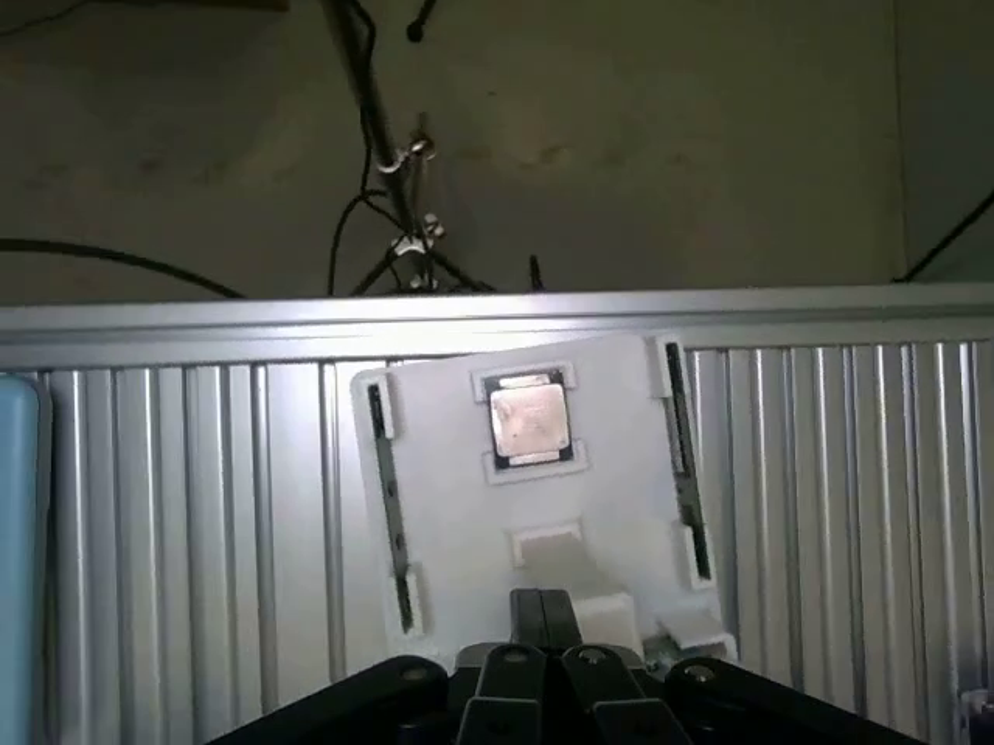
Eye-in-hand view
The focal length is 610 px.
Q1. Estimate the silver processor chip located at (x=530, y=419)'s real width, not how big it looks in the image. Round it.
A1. 4 centimetres

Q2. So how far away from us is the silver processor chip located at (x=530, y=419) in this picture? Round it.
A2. 35 centimetres

